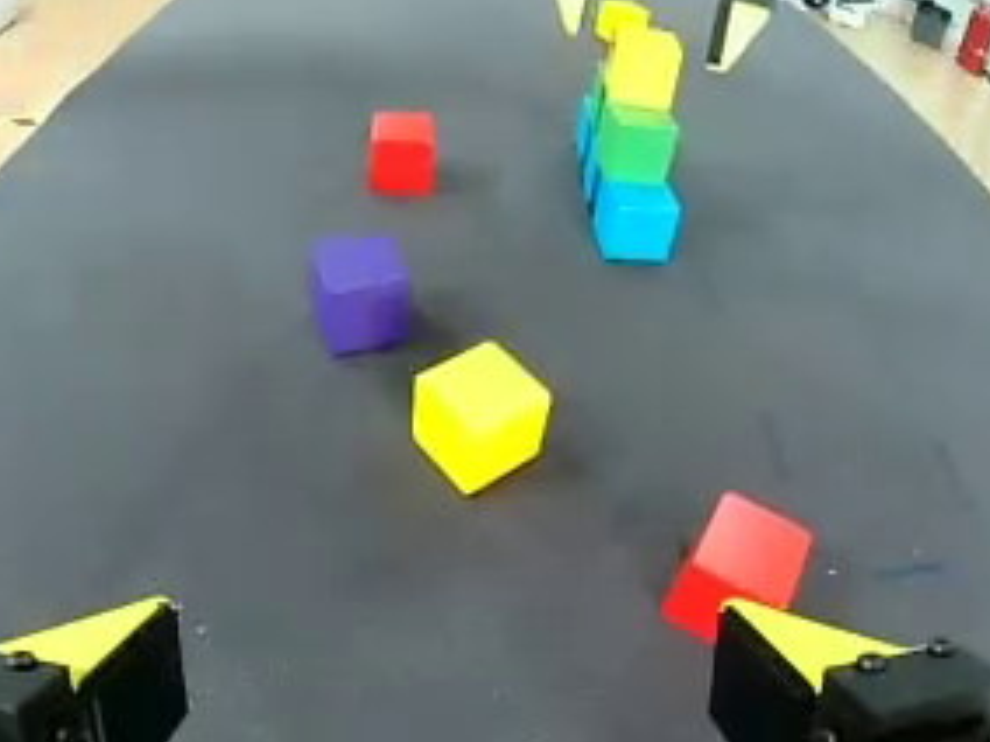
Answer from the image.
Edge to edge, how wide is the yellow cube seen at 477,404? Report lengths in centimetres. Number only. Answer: 4.0
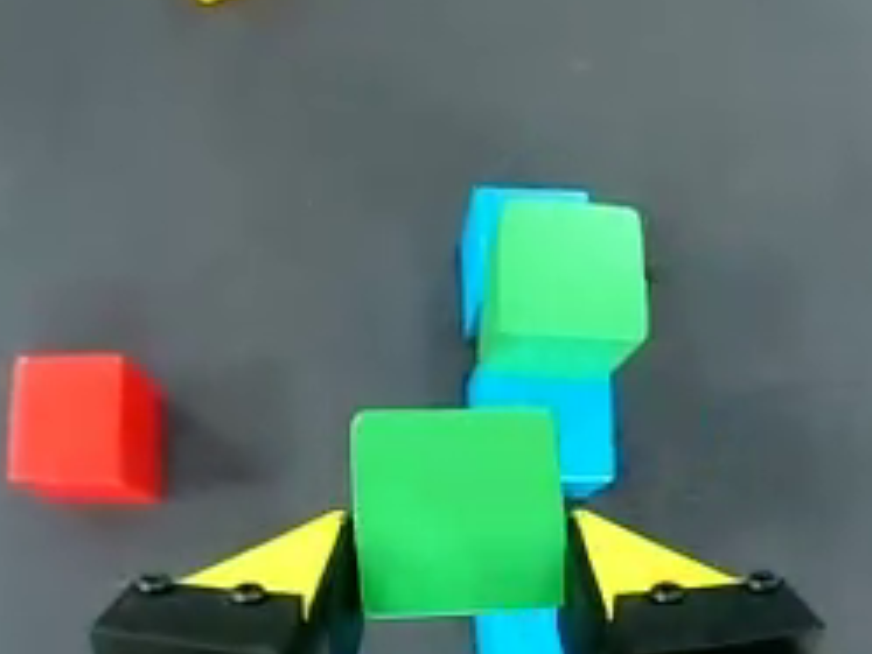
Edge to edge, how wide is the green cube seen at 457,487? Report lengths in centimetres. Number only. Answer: 2.8
